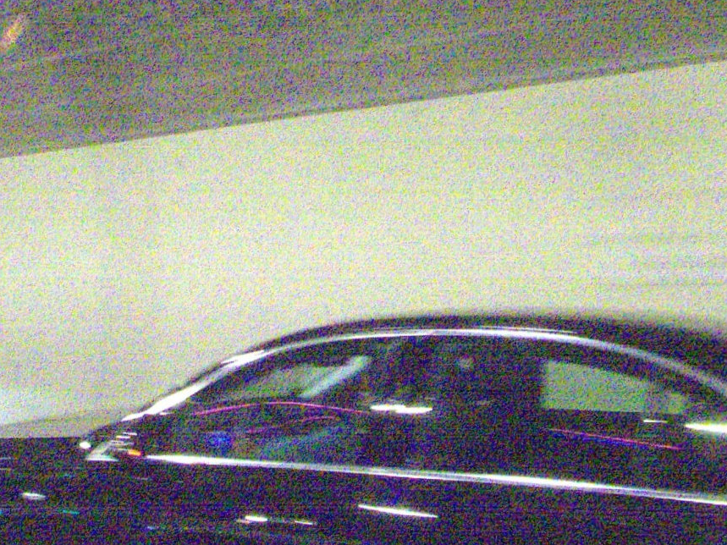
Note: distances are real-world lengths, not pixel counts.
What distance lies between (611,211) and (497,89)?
1.21 metres

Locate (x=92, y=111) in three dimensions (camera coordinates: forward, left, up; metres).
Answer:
(8.01, 2.69, 1.54)

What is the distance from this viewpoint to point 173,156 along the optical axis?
7.78 metres

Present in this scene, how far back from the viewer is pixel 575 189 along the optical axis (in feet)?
21.1

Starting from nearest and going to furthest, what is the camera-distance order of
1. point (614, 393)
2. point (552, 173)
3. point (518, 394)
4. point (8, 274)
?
point (614, 393), point (518, 394), point (552, 173), point (8, 274)

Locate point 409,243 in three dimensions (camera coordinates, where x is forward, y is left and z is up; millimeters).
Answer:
(6986, -356, 229)

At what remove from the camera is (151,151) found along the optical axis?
7899mm

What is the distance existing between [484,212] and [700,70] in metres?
1.72

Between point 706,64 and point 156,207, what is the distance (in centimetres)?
483

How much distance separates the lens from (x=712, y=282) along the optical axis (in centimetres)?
613

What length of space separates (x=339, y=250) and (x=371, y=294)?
468mm

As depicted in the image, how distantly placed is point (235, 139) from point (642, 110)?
3369 mm

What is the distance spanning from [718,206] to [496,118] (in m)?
1.64

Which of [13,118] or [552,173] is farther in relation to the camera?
[13,118]

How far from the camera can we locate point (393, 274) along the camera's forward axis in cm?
705

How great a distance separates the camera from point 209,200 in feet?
25.4

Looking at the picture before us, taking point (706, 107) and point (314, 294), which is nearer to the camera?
point (706, 107)

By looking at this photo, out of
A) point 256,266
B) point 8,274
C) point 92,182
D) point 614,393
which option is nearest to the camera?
point 614,393

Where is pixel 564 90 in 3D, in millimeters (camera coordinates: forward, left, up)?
(6333, -1427, 1274)

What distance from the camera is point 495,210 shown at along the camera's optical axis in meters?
6.70

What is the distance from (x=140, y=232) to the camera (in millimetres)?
8132

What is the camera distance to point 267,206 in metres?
7.53

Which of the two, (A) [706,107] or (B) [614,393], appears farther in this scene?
(A) [706,107]
